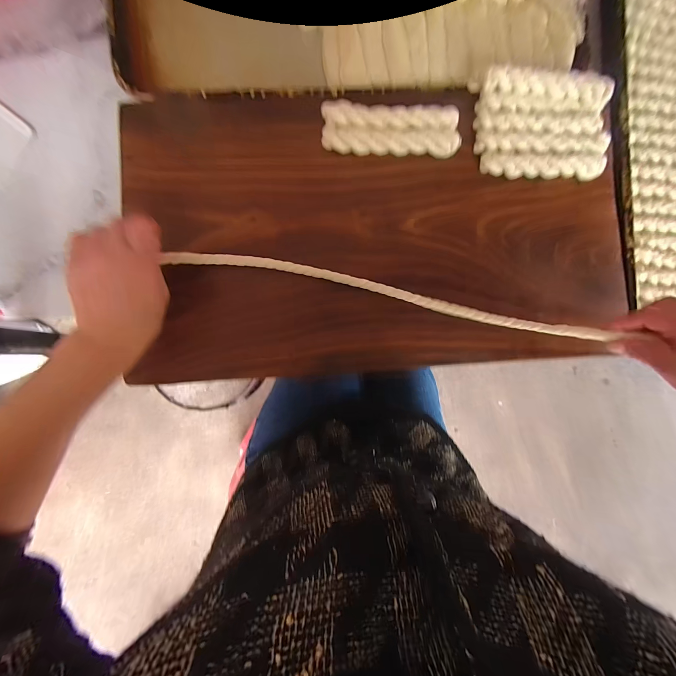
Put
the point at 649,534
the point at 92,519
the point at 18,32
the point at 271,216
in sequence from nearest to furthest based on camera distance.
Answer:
the point at 271,216 < the point at 18,32 < the point at 92,519 < the point at 649,534

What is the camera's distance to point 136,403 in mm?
1104

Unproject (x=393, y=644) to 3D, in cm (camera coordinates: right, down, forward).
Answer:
(2.4, 13.3, 12.6)

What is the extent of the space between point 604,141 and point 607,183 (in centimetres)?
5.0

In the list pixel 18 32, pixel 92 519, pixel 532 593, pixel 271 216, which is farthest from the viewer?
pixel 92 519

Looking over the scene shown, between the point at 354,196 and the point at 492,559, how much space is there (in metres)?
0.355

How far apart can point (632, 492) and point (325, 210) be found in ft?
5.650

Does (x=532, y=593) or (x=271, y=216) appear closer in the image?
(x=532, y=593)

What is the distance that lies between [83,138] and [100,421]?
3.521 feet

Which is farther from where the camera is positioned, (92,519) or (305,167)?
(92,519)

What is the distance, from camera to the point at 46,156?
363 mm

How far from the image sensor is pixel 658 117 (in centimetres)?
41.9

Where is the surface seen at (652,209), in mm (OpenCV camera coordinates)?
(444, -182, 410)

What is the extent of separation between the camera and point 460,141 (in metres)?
0.346

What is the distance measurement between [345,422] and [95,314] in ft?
1.027

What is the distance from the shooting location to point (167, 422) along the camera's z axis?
3.635 ft

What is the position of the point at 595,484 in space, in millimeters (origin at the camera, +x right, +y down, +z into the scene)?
(1115, 633, 1254)

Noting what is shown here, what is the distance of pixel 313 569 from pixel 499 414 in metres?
1.288

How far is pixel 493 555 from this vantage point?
0.154 meters

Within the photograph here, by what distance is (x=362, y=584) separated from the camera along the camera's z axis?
5.52 inches

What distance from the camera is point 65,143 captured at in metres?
0.368

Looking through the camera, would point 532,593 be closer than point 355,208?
Yes

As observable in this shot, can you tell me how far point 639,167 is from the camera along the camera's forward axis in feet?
1.346
